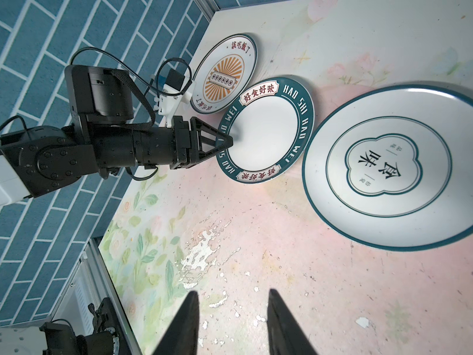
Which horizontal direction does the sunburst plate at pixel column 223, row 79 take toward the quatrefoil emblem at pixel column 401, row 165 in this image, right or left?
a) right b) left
a) right

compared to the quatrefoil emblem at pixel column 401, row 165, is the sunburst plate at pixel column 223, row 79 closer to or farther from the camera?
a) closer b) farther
b) farther

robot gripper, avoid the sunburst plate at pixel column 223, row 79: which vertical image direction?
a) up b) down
b) down

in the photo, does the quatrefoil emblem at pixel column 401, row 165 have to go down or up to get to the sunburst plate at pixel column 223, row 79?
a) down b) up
b) up

